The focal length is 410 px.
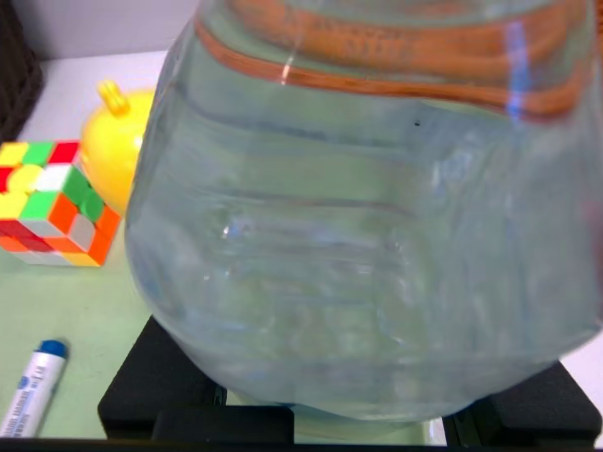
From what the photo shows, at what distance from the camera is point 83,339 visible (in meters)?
0.231

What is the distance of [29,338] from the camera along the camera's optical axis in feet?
0.772

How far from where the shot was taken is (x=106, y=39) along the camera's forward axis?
0.380 m

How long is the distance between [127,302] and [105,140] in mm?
128

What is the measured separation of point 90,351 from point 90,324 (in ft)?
0.055

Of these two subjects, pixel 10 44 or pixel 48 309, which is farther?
pixel 10 44

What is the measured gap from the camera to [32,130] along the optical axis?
1.180 ft

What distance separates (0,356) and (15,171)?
0.359 feet

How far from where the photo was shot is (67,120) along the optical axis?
36.5 centimetres

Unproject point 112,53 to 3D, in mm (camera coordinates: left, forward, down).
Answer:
(185, 394, -169)

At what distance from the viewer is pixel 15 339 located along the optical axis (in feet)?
0.774

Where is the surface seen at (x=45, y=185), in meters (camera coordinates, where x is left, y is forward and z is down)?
(0.145, 0.226, -0.023)

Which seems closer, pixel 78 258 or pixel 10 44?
pixel 78 258

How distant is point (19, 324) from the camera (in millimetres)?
242

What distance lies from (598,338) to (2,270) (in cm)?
35.6

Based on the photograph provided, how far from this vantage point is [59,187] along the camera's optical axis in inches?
8.80

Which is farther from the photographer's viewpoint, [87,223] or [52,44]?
[52,44]

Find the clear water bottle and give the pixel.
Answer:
(372, 238)
